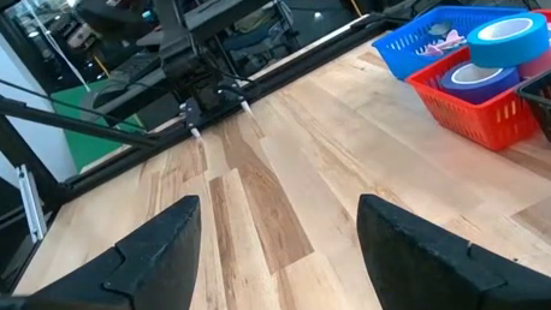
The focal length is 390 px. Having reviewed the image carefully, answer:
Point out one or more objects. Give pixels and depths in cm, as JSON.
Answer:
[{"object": "tape", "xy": [508, 37], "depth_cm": 34.1}]

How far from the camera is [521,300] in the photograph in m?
0.055

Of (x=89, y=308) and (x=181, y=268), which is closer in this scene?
(x=89, y=308)

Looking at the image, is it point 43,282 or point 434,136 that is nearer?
point 434,136

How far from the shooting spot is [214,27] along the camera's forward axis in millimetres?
1155

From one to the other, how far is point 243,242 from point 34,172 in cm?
52.8

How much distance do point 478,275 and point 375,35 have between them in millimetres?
756

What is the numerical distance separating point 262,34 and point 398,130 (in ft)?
10.211

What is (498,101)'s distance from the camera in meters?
0.312

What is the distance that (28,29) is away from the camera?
3.288m

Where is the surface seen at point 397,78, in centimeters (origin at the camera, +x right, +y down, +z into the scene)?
(17.1, -10.8, 55.5)

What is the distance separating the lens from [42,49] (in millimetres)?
3347

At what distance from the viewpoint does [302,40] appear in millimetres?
3678

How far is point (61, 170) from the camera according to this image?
11.281 feet

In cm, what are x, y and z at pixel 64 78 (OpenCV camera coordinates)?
(-198.1, -71.6, 346.3)

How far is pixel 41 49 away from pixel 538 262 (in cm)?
398.8

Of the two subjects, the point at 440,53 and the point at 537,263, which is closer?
the point at 537,263

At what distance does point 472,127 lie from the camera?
35.1 cm
